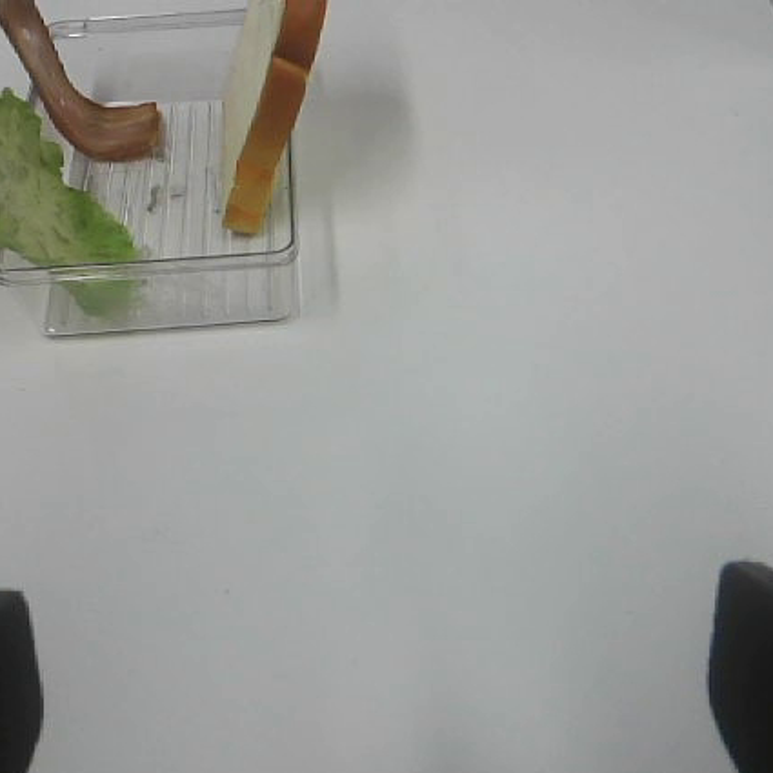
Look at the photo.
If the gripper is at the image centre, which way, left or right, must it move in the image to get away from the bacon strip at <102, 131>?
Right
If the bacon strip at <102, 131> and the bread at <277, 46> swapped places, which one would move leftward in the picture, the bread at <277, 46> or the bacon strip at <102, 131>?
The bread
